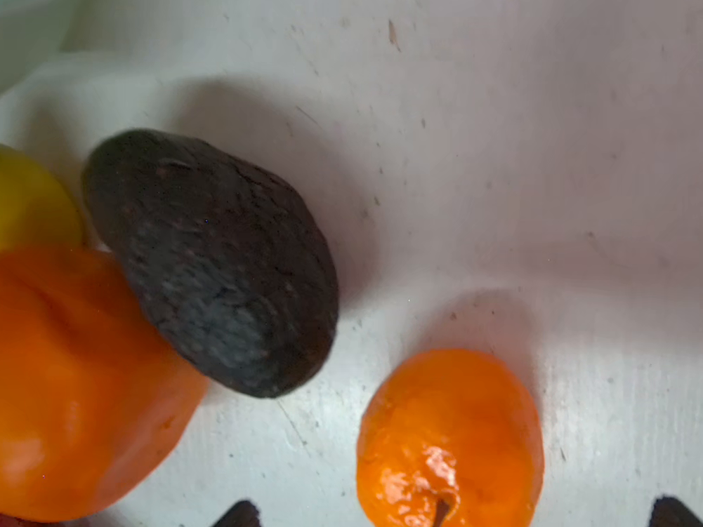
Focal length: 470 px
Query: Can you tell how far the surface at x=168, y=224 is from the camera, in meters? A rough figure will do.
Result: Close to 0.14 m.
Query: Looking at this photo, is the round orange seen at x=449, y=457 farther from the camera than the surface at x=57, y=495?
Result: no
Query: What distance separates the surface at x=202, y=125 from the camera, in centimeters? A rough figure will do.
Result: That's 18 cm.
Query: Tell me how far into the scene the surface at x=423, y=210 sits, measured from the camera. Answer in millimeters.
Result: 158 mm, roughly.
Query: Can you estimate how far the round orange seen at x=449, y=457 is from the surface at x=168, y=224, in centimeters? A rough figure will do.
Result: Estimated: 10 cm.
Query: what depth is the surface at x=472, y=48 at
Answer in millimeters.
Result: Close to 142 mm.
